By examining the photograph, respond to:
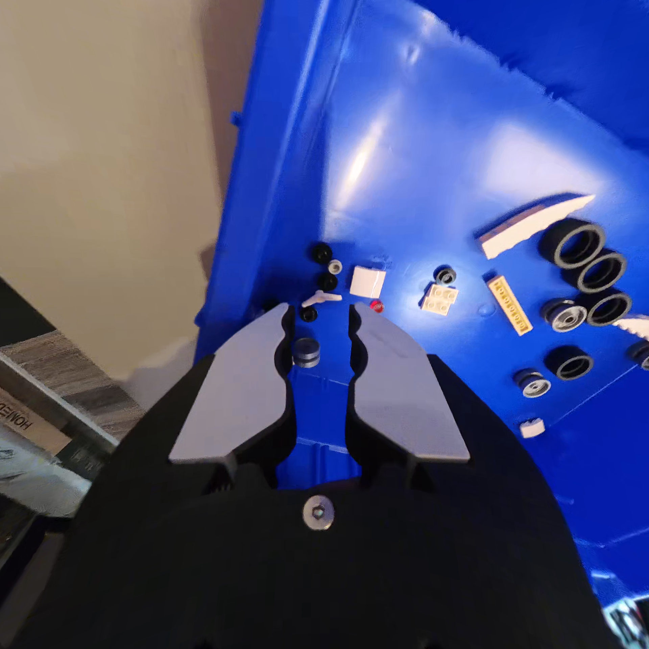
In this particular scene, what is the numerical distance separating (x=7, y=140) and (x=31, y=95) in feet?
0.081

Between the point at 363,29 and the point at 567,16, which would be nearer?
the point at 567,16

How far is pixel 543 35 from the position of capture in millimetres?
85

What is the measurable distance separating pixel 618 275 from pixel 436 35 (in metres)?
0.143

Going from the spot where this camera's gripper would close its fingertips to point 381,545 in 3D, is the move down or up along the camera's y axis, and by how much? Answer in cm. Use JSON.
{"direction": "down", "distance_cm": 4.6}

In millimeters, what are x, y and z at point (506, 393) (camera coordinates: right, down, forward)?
(140, 53, 209)

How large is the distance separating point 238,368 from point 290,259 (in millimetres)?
78

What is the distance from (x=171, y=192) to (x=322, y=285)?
86mm

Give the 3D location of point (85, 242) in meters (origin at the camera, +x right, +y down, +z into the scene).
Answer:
(-0.126, -0.043, 0.144)

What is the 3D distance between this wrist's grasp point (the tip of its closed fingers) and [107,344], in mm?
151

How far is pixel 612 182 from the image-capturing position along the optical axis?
0.419ft

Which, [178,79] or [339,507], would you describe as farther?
[178,79]

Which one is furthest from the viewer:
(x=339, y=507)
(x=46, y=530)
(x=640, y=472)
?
(x=46, y=530)

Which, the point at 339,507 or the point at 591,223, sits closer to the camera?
the point at 339,507

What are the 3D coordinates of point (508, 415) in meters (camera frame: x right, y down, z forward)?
(0.152, 0.075, 0.224)

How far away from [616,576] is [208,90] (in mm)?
352

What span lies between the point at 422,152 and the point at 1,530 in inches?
111.71

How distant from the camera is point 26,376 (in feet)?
4.507

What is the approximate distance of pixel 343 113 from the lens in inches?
4.46

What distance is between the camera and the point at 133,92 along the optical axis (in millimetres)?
110

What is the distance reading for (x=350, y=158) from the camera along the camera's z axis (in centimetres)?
12.2

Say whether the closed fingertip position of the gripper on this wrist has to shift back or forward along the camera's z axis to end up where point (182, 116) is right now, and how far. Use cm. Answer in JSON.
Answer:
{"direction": "back", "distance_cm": 2.9}

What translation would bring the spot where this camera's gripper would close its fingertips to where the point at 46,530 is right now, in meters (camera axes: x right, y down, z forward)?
(-0.395, 0.302, 0.244)

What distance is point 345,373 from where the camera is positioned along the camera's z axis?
0.197 m

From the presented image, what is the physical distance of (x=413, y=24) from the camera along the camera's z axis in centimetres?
10.0

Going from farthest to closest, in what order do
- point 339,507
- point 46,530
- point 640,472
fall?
point 46,530 → point 640,472 → point 339,507

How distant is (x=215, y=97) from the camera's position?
11.2 cm
